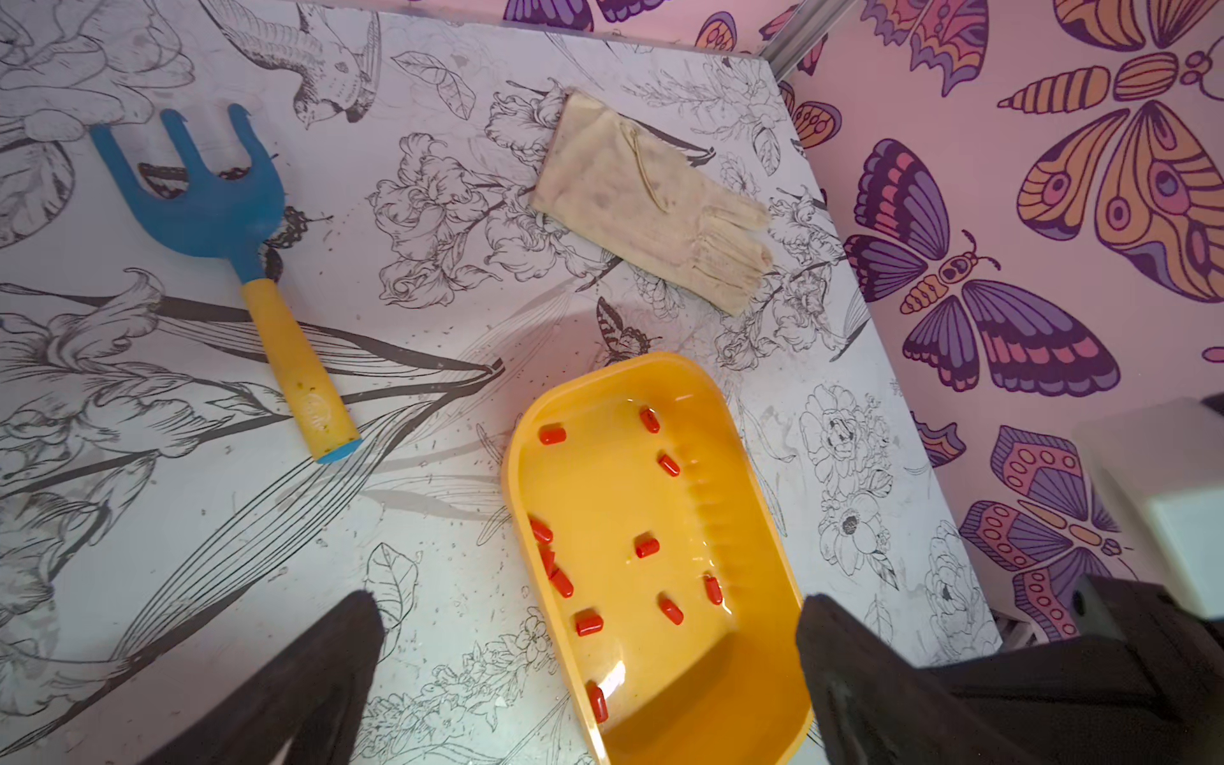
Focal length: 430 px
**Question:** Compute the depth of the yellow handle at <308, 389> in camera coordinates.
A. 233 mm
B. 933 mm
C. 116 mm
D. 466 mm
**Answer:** A

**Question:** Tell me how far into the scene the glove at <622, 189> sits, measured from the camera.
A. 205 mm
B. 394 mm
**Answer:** B

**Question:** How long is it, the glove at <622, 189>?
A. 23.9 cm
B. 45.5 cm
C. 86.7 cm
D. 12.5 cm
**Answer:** A

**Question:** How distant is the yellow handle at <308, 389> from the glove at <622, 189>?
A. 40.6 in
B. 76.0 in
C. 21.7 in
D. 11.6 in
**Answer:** D

